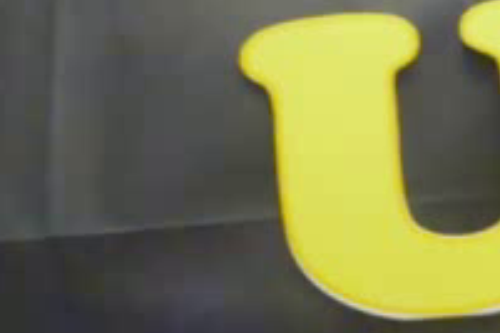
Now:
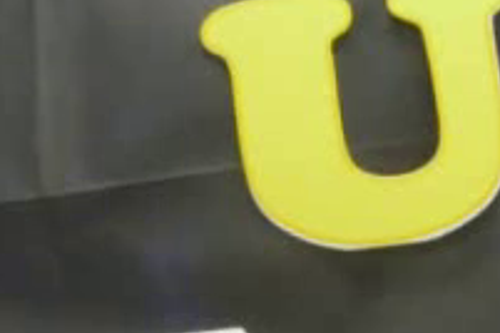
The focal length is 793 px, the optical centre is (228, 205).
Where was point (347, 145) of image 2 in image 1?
[405, 195]
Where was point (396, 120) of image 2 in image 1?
[464, 168]
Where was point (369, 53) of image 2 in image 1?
[436, 88]
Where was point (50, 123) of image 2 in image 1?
[66, 152]
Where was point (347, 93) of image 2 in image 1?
[408, 134]
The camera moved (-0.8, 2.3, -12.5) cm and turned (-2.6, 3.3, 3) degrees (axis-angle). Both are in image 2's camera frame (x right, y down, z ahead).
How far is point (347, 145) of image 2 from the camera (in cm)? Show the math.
Match in image 1: (405, 195)
Lens distortion: too large to triangulate
Depth ≈ 84.7 cm
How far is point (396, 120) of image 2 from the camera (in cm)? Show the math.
Match in image 1: (464, 168)
Lens distortion: too large to triangulate
Depth ≈ 83.6 cm
